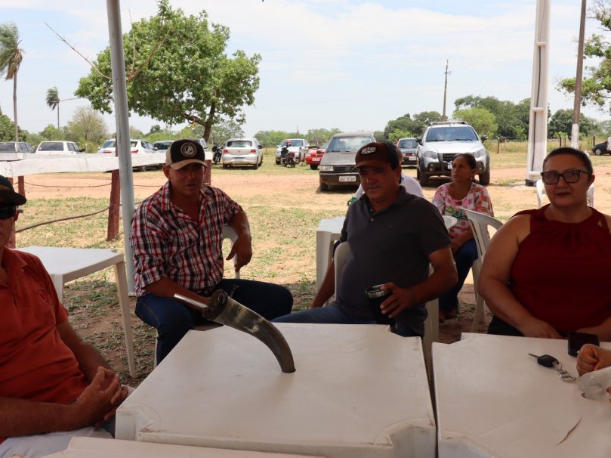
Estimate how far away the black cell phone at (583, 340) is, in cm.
167.2
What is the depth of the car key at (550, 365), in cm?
154.2
